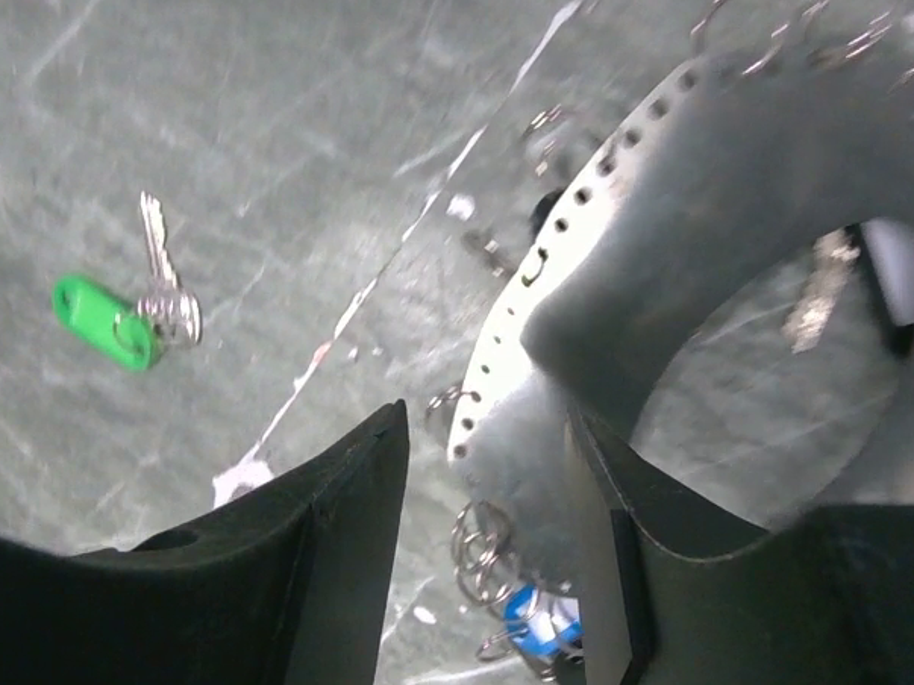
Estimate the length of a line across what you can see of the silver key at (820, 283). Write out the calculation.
Real size ≈ 3.2 cm
Endpoints: (792, 344), (845, 231)
Apparent size = √((845 − 792)² + (344 − 231)²) = 125 px
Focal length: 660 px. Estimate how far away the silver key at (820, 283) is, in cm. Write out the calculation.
Distance from the camera = focal length × real size ÷ apparent size = 660 × 3.2 ÷ 125 = 16.9 cm
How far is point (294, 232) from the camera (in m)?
0.21
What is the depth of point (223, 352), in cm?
22.9
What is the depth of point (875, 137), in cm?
15.8
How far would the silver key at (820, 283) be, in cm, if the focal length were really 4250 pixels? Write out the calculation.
Distance from the camera = focal length × real size ÷ apparent size = 4250 × 3.2 ÷ 125 = 108.8 cm
